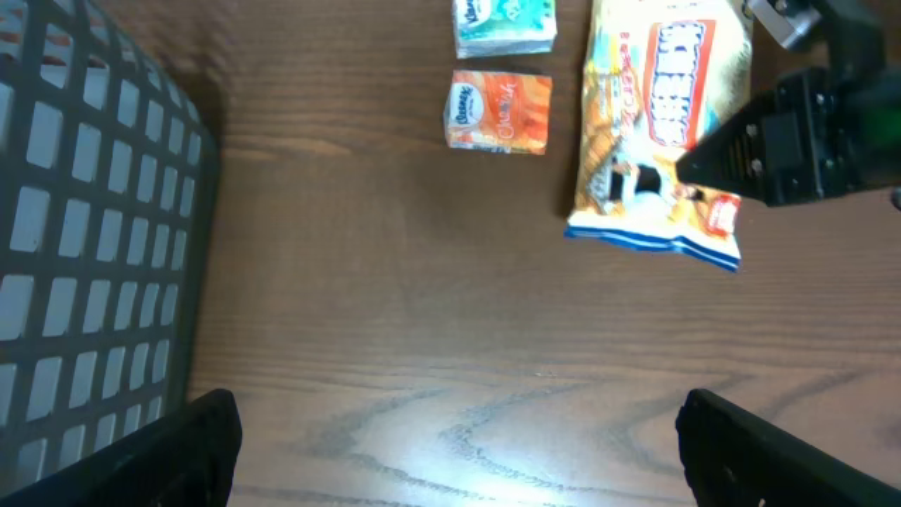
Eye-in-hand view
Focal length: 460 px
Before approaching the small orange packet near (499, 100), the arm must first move 1.3 inches to the right and 1.1 inches up.
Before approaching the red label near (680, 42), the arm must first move 6.4 inches to the right and 2.6 inches up.
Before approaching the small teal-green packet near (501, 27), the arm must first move 1.4 inches to the right and 2.9 inches up.
